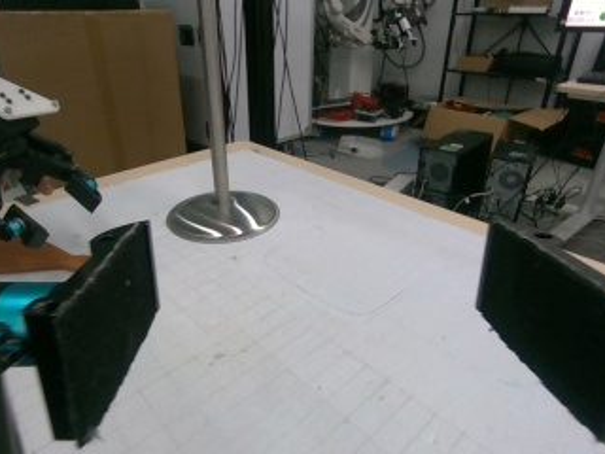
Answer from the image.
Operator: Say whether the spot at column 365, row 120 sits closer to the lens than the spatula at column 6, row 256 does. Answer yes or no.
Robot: no
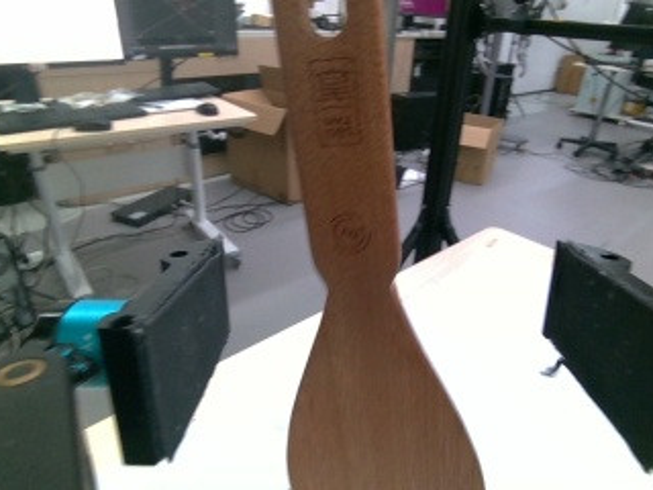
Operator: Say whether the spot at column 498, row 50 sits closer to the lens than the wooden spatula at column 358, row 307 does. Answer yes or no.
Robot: no
